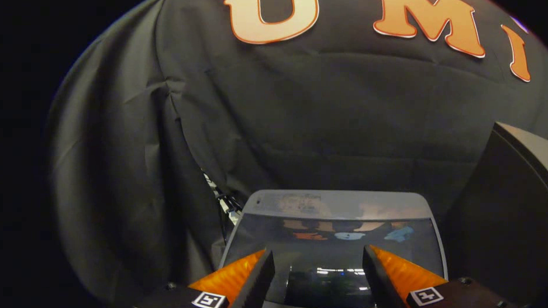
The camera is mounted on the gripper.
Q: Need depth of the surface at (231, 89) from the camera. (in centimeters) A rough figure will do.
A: Roughly 65 centimeters from the viewpoint.
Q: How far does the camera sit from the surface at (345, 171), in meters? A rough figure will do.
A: The surface at (345, 171) sits about 0.64 meters away.
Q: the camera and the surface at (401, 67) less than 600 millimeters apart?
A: yes
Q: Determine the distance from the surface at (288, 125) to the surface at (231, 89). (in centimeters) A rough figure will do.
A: Best guess: 27 centimeters.
